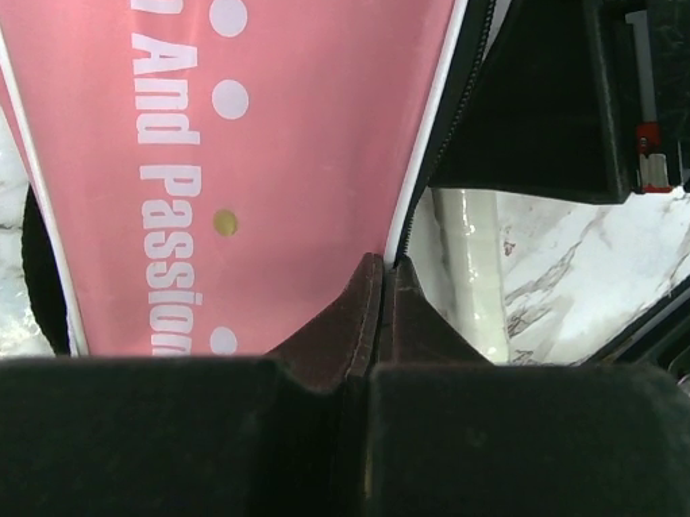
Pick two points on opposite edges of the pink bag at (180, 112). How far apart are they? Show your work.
Actual span ≈ 13.2 cm
Edge pixels: (6, 112), (435, 112)
Apparent span = 435 − 6 = 429 px
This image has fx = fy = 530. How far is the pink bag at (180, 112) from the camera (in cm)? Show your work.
Distance from the camera = focal length × actual span ÷ apparent span = 530 × 13.2 ÷ 429 = 16.3 cm
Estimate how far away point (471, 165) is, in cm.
18.2
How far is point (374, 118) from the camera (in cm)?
16.4
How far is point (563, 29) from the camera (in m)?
0.143
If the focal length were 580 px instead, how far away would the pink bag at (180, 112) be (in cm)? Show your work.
Distance from the camera = focal length × actual span ÷ apparent span = 580 × 13.2 ÷ 429 = 17.8 cm
